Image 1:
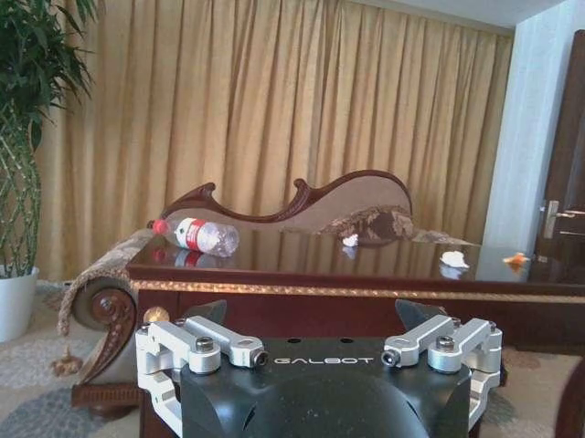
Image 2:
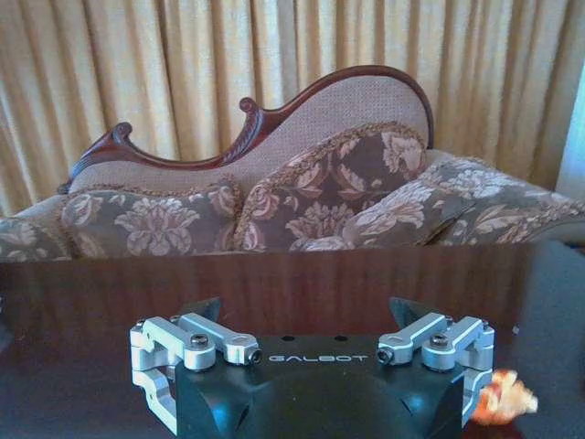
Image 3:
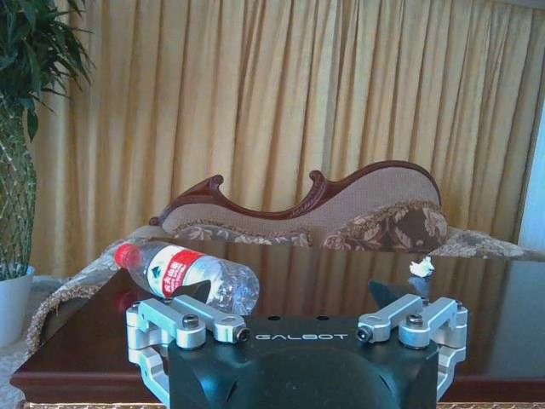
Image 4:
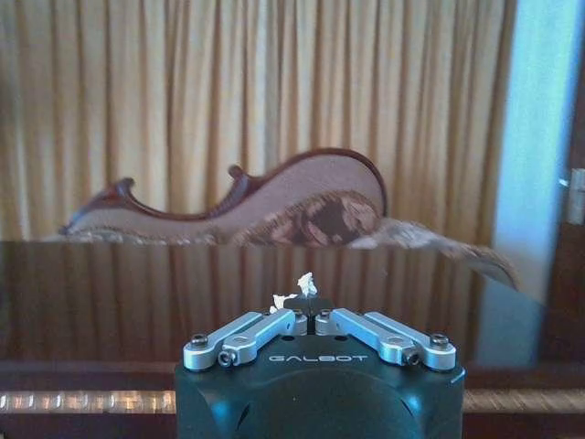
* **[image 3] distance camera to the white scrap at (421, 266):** 0.60 m
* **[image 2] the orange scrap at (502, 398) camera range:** 0.23 m
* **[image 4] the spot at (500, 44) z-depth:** 2.40 m
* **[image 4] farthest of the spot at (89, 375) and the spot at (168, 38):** the spot at (168, 38)
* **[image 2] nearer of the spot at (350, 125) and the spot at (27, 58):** the spot at (350, 125)
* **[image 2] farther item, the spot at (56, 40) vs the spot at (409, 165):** the spot at (56, 40)
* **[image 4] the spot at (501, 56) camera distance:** 2.41 m
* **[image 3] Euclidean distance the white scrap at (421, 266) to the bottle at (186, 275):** 0.43 m
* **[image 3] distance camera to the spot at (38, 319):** 0.88 m
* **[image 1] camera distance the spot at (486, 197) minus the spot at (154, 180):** 0.62 m
